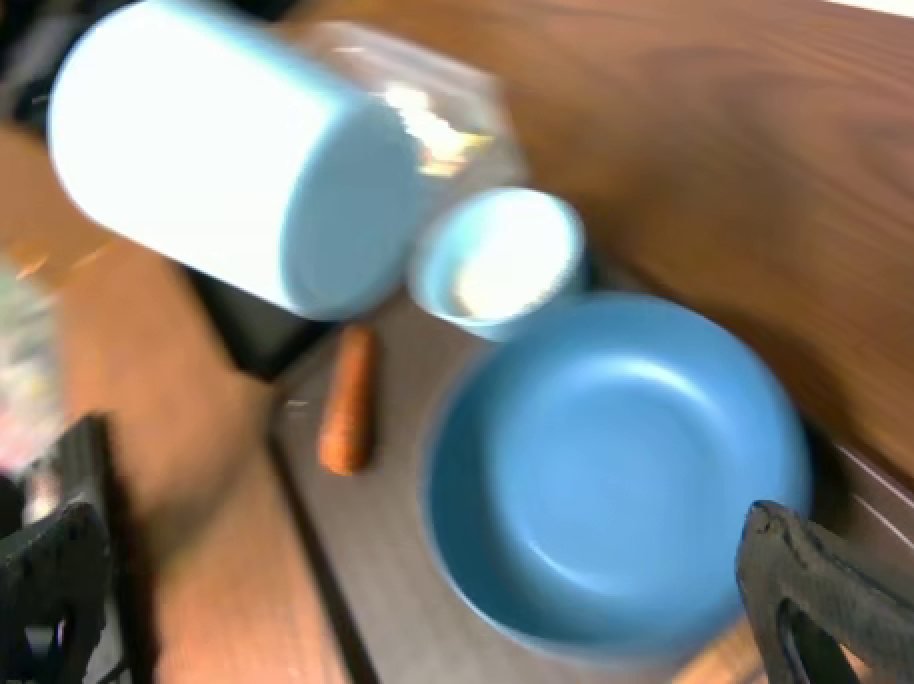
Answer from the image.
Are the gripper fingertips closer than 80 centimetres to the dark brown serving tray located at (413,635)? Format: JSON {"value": true}
